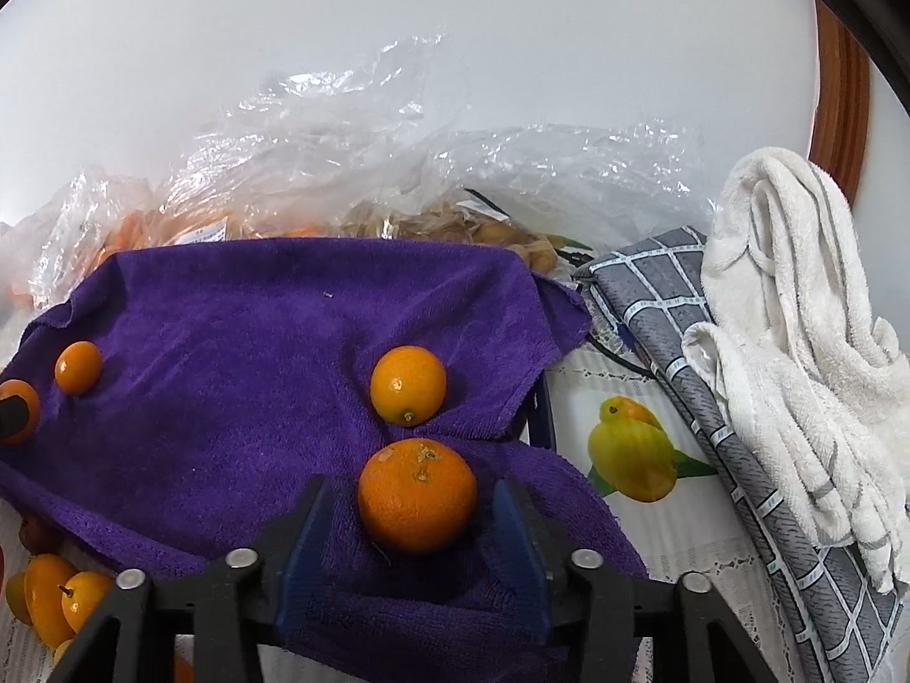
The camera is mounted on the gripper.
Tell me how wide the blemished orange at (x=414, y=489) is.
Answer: Around 1.5in.
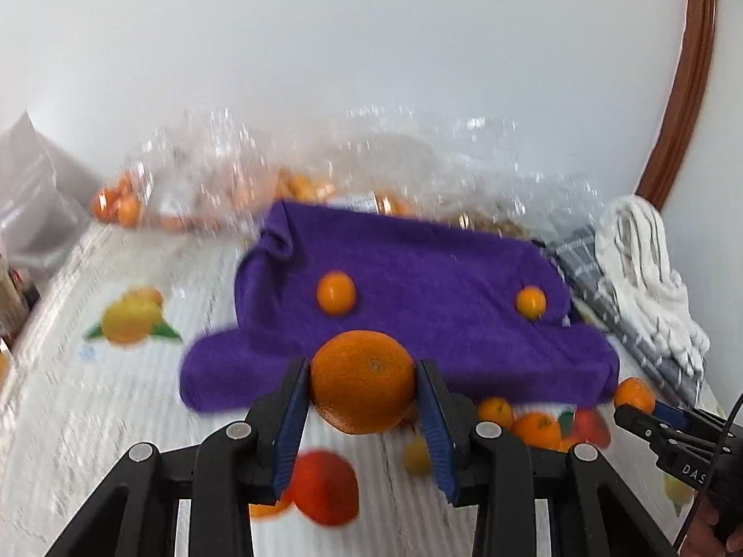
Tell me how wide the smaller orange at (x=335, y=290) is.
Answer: Around 1.2in.
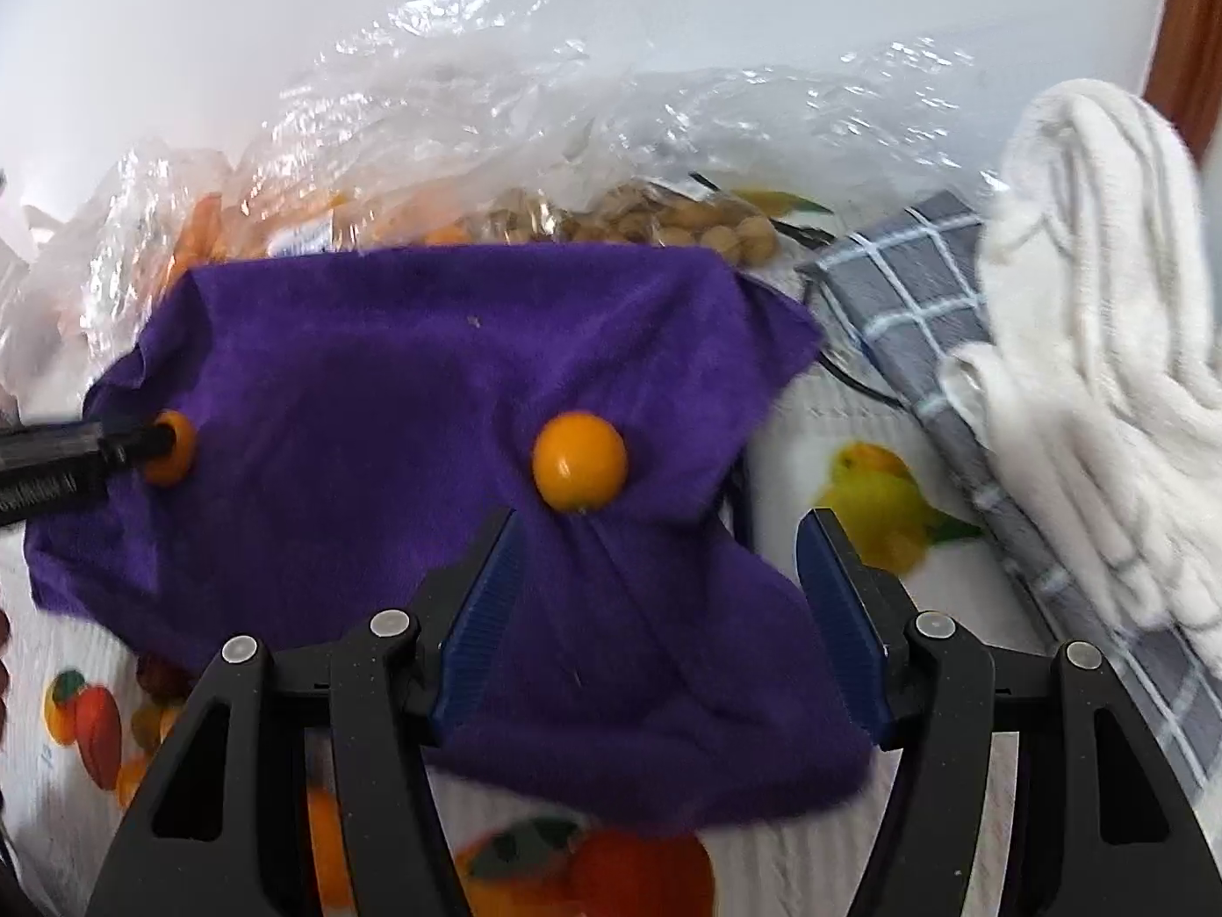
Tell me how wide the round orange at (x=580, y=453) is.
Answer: Around 1.3in.
